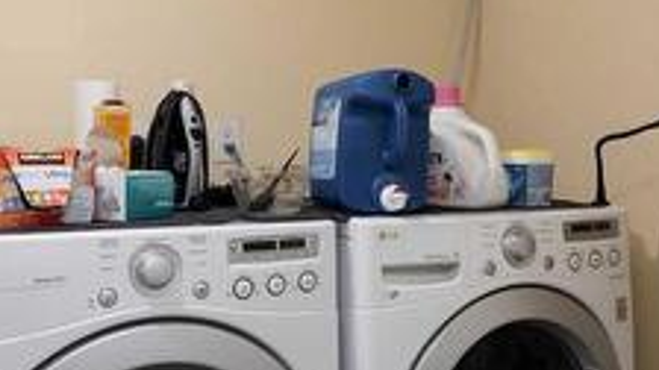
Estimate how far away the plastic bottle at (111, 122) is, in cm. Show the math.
Edges: (112, 86), (110, 165)
True size: about 16.3 cm
Size in pixels = sqrt((112 - 110)^2 + (165 - 86)^2) = 79 px
Focal length: about 770 px
Depth = focal length * true size / size in pixels = 770 * 16.3 / 79 = 158.9 cm
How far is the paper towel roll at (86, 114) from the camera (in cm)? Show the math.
Edges: (80, 78), (80, 144)
True size: about 15.0 cm
Size in pixels = 144 - 78 = 66 px
Depth = focal length * true size / size in pixels = 770 * 15.0 / 66 = 175.0 cm
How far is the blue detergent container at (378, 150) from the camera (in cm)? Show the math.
Edges: (372, 69), (372, 214)
True size: about 28.6 cm
Size in pixels = 214 - 69 = 145 px
Depth = focal length * true size / size in pixels = 770 * 28.6 / 145 = 151.9 cm
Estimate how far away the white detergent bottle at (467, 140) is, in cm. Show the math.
Edges: (453, 84), (453, 209)
True size: about 26.5 cm
Size in pixels = 209 - 84 = 125 px
Depth = focal length * true size / size in pixels = 770 * 26.5 / 125 = 163.2 cm
